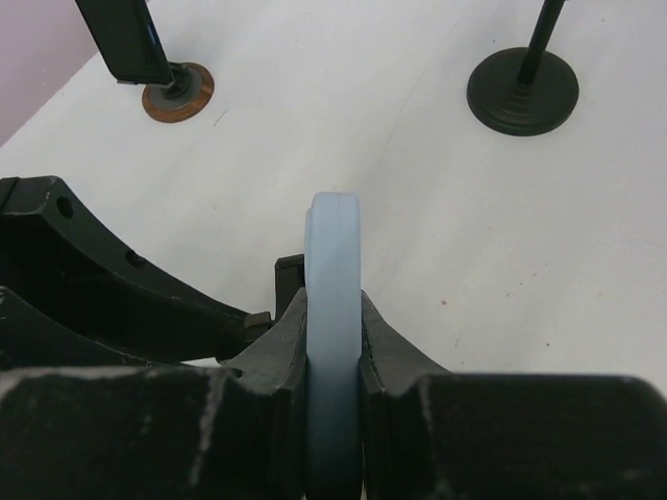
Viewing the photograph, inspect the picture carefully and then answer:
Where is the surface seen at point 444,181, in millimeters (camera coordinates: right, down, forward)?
(108, -72, 413)

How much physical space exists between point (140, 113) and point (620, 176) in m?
0.546

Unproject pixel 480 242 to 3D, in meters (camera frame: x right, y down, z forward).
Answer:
(0.135, -0.010, 0.384)

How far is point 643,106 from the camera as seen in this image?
414mm

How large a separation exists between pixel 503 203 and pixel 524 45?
0.212 meters

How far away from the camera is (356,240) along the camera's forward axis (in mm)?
96

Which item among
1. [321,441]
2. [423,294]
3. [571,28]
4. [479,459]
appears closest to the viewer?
[479,459]

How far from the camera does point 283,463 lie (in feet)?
0.212

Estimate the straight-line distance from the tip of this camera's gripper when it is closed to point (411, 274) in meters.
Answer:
0.242

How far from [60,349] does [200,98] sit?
44.5 centimetres

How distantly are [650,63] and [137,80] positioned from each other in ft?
1.842

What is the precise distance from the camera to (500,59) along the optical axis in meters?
0.442

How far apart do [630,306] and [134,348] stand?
0.377m

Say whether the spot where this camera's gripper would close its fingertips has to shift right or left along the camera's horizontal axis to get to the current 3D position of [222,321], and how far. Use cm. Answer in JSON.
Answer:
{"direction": "left", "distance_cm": 4.8}

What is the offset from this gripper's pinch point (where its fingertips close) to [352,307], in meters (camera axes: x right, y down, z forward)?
(0.004, -0.005, -0.059)

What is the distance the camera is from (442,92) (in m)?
0.457

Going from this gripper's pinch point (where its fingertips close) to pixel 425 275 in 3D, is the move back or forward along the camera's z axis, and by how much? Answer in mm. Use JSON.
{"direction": "forward", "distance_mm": 230}

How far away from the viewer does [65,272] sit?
136 millimetres

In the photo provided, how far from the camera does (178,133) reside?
19.22 inches

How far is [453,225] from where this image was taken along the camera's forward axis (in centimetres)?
39.4

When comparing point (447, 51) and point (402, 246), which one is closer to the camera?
point (402, 246)

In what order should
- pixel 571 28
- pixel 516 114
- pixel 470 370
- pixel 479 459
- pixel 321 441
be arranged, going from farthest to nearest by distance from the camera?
pixel 571 28
pixel 516 114
pixel 470 370
pixel 321 441
pixel 479 459

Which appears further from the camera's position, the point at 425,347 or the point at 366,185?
the point at 366,185

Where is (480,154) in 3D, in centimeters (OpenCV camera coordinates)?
(14.7, -10.1, 41.9)

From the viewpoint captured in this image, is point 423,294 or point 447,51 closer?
point 423,294

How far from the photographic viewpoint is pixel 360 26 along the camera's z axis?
0.513 m

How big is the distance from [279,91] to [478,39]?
0.244 meters
